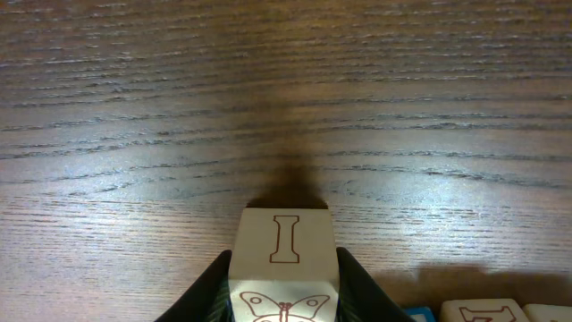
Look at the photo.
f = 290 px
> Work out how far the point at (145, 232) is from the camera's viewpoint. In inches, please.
4.4 inches
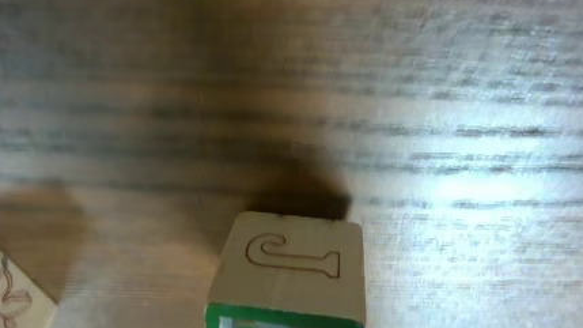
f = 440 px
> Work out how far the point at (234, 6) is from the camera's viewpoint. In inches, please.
3.1 inches
